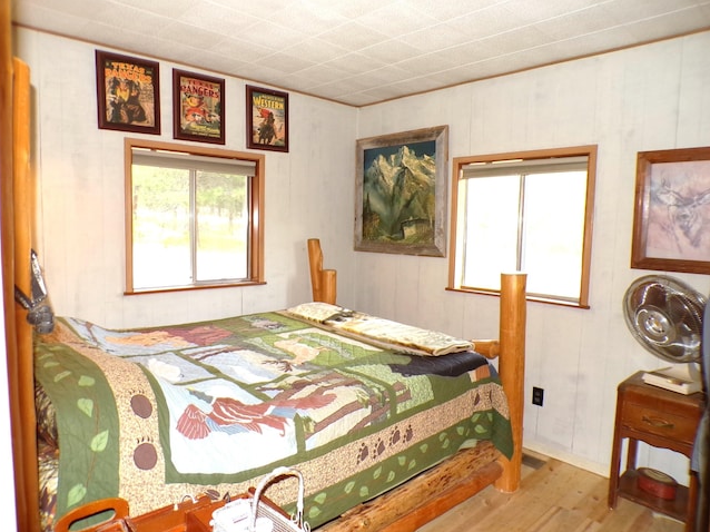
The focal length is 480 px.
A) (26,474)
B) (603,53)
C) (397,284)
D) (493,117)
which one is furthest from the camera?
(397,284)

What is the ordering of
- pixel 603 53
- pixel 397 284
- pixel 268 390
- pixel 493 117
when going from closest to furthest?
pixel 268 390 → pixel 603 53 → pixel 493 117 → pixel 397 284

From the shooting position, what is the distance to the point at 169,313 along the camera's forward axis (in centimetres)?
351

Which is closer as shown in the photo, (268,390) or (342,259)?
(268,390)

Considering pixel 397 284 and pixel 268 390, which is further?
pixel 397 284

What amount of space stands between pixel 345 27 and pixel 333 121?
1.65 metres

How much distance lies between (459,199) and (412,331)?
135cm

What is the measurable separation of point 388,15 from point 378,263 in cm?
231

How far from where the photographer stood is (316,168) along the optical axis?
4281 mm

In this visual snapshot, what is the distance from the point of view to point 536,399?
3.38 meters

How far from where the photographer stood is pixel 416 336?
2.77m

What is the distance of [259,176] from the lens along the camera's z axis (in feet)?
12.7

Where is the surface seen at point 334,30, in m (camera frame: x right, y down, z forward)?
(-0.12, -1.35, 2.76)

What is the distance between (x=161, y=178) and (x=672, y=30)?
10.8ft

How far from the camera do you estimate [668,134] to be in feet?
8.94

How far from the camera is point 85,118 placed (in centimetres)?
303

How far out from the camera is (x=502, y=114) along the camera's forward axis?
3.47m

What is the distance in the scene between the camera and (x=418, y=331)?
2912 millimetres

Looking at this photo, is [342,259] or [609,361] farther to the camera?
[342,259]

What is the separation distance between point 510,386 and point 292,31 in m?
2.38

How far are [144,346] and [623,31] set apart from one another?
10.1 ft

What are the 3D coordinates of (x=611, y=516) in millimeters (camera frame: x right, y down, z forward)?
(1365, 1335, 2566)

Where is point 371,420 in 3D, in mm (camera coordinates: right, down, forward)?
(68, 647, 2025)
